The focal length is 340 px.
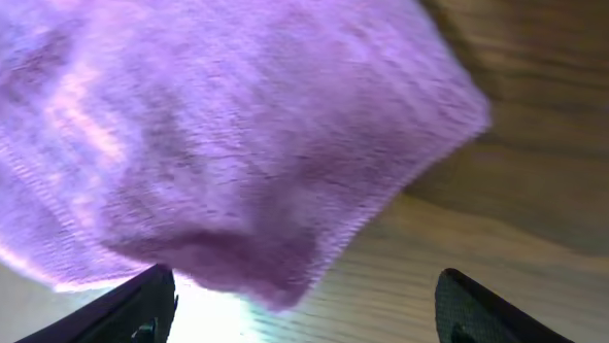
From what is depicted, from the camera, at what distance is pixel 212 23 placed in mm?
139

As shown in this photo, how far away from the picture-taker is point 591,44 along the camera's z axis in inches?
5.16

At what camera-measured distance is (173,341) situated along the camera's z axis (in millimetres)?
150

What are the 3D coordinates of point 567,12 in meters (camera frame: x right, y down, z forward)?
(0.104, -0.063, 0.131)

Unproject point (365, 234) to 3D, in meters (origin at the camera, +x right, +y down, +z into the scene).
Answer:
(0.026, 0.026, 0.141)

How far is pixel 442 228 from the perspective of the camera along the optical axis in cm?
13.8

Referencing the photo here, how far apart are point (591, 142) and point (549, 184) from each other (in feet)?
0.07

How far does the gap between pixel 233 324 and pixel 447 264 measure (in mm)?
96

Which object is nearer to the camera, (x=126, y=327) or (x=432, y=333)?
(x=126, y=327)

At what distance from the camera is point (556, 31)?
0.13 metres

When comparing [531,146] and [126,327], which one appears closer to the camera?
[126,327]

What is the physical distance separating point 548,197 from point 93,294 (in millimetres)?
202

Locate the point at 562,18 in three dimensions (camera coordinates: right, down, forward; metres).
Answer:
(0.102, -0.061, 0.132)

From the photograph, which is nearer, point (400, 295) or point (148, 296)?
point (148, 296)

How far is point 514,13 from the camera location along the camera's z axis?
13.3 centimetres

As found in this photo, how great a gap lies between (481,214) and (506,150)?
0.091 feet

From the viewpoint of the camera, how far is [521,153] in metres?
0.14

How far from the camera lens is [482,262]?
13.7cm

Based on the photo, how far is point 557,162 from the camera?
5.26 inches
